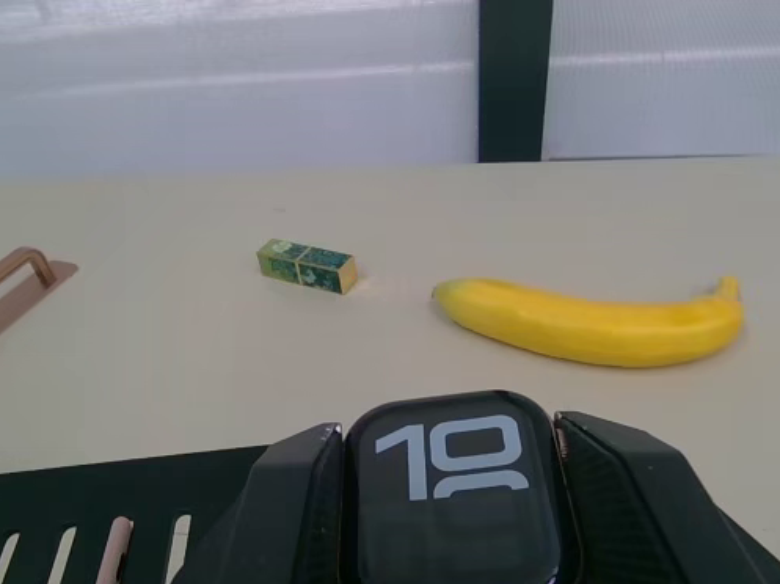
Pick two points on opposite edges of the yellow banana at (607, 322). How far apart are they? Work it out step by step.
Physical span: about 16.1 cm
Edge pixels: (457, 323), (743, 322)
Span in pixels = sqrt((743 - 457)^2 + (323 - 322)^2) = 286 px
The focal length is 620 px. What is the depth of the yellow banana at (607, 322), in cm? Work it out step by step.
Depth = focal length * physical span / span in pixels = 620 * 16.1 / 286 = 34.9 cm
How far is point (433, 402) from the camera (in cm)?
10.4
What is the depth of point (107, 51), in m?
0.649
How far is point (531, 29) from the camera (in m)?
0.582
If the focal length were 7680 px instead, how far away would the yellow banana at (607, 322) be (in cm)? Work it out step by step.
Depth = focal length * physical span / span in pixels = 7680 * 16.1 / 286 = 432.3 cm
